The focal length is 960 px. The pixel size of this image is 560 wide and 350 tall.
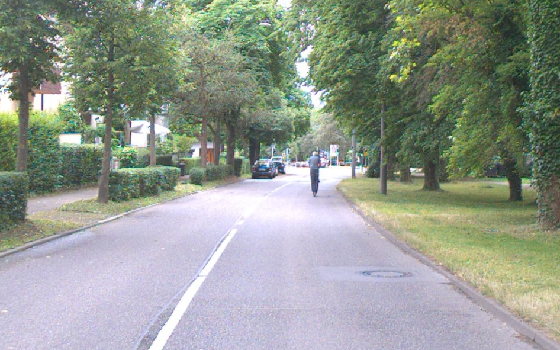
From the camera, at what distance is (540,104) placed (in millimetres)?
18156

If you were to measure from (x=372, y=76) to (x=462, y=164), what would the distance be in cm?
1185

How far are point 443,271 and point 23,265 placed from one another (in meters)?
6.13

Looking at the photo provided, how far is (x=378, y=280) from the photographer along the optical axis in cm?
1241

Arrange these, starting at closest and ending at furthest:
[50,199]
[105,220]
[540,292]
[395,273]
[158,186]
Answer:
[540,292], [395,273], [105,220], [50,199], [158,186]

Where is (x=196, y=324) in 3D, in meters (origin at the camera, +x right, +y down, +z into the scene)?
(-0.78, 1.33, 9.00)

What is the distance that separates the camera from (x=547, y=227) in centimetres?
1834

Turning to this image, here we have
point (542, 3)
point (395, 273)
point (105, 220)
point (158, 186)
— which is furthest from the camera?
point (158, 186)

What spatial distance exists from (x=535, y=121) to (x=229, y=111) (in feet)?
156

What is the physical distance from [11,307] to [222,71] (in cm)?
4458

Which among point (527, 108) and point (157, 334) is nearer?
point (157, 334)

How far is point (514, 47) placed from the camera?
70.8 ft

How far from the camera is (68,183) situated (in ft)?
121

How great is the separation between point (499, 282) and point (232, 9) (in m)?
57.3

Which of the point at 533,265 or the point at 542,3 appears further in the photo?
the point at 542,3

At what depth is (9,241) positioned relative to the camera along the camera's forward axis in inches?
666

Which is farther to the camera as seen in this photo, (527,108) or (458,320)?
(527,108)

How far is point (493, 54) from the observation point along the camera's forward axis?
21.8 m

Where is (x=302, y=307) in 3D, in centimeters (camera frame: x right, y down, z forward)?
(24, 133, 1005)

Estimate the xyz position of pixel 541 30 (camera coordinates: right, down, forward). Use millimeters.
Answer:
(5044, -2656, 18280)

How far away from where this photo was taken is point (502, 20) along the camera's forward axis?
20.9 meters

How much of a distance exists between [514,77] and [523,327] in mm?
13530

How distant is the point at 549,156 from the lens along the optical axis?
18301mm
